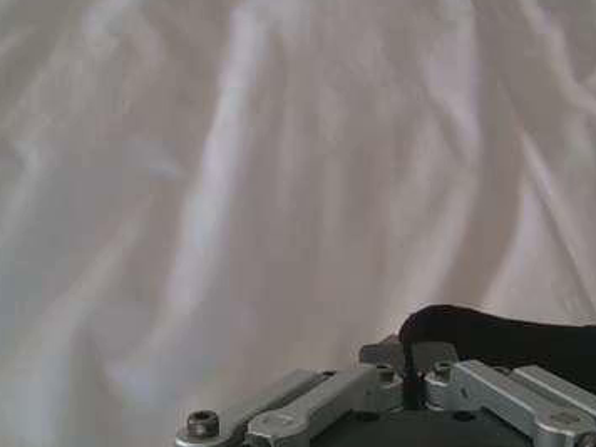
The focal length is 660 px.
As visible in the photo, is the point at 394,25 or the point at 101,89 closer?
the point at 101,89

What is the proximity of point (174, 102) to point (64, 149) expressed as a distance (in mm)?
80

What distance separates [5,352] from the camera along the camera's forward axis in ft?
0.868

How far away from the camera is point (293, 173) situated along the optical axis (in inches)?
14.78

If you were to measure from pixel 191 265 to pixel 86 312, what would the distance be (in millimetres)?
52

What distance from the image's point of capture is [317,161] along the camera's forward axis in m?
0.387

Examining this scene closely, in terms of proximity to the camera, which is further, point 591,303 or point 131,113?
point 131,113

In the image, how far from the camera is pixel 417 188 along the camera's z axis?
0.386 m

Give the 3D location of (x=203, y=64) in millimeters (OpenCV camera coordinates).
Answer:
(-62, -106, 443)

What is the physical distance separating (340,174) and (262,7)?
20.7cm

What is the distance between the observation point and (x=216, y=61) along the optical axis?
17.71 inches

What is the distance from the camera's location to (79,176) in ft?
1.117

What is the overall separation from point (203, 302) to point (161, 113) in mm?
140

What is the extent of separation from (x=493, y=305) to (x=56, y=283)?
0.205 m

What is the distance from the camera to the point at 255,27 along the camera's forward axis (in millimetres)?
493

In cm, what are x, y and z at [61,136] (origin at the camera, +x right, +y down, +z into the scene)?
(-12.3, -4.6, 35.7)

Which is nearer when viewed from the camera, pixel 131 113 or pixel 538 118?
pixel 131 113

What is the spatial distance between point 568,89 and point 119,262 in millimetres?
399

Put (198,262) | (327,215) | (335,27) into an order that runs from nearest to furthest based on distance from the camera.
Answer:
(198,262) < (327,215) < (335,27)

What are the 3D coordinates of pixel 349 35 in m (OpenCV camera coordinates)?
(0.040, -0.145, 0.505)

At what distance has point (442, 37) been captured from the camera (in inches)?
20.99

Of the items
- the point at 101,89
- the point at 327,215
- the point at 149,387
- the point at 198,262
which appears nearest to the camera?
the point at 149,387

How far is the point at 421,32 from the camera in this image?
0.534 metres
